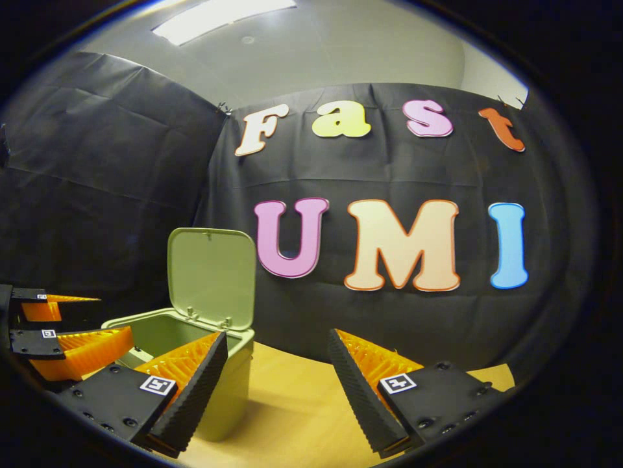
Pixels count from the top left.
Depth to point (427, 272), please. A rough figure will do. 54 cm
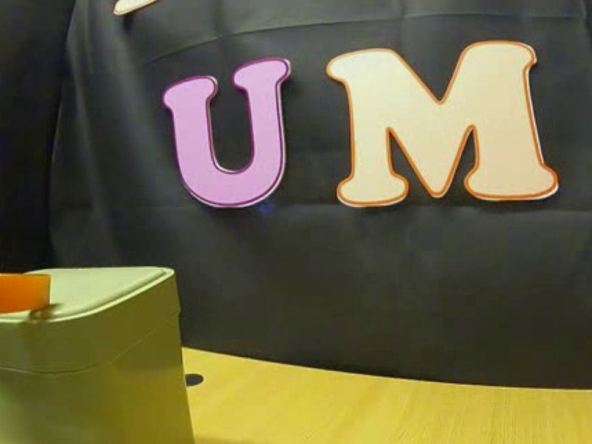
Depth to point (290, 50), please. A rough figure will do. 80 cm
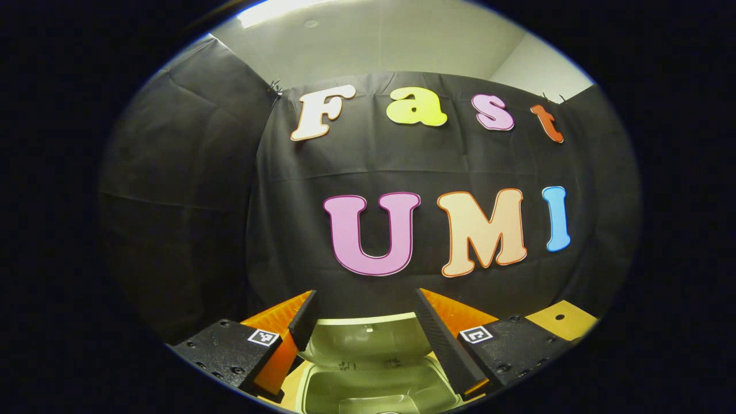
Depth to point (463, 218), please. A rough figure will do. 52 cm
